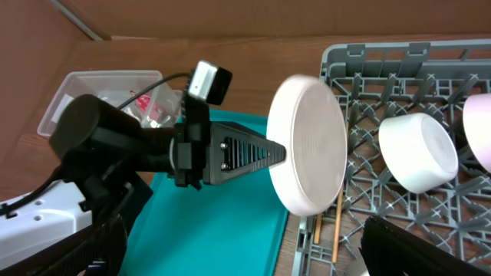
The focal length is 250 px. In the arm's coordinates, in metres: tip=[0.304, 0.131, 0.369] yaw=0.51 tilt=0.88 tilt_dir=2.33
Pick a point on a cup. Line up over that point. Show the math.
Cup: at (416, 145)
Spot straight below the gripper: (302, 242)
Gap right in the image ≈ 0.161 m
Gap up in the image ≈ 0.117 m
Image right, in the arm's axes = (cos(yaw), sin(yaw)) = (cos(0.51), sin(0.51)) = (0.873, 0.488)
Image up, in the arm's axes = (-sin(yaw), cos(yaw)) = (-0.488, 0.873)
Move = gap right × image right + gap up × image up = 0.161 × (0.873, 0.488) + 0.117 × (-0.488, 0.873) = (0.083, 0.181) m
Goal = tip + move = (0.304, 0.131) + (0.083, 0.181) = (0.387, 0.312) m
Distance to move = √(0.083² + 0.181²) = 0.199 m
Lined up already (within 0.02 m)? 0.199 ≥ 0.02, so no
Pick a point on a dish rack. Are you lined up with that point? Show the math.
Dish rack: at (391, 80)
Spot straight below the gripper: (302, 242)
Gap right in the image ≈ 0.169 m
Gap up in the image ≈ 0.254 m
Image right, in the arm's axes = (cos(yaw), sin(yaw)) = (cos(0.51), sin(0.51)) = (0.873, 0.488)
Image up, in the arm's axes = (-sin(yaw), cos(yaw)) = (-0.488, 0.873)
Move = gap right × image right + gap up × image up = 0.169 × (0.873, 0.488) + 0.254 × (-0.488, 0.873) = (0.024, 0.304) m
Goal = tip + move = (0.304, 0.131) + (0.024, 0.304) = (0.328, 0.435) m
Distance to move = √(0.024² + 0.304²) = 0.305 m
Lined up (within 0.02 m)? 0.305 ≥ 0.02, so no
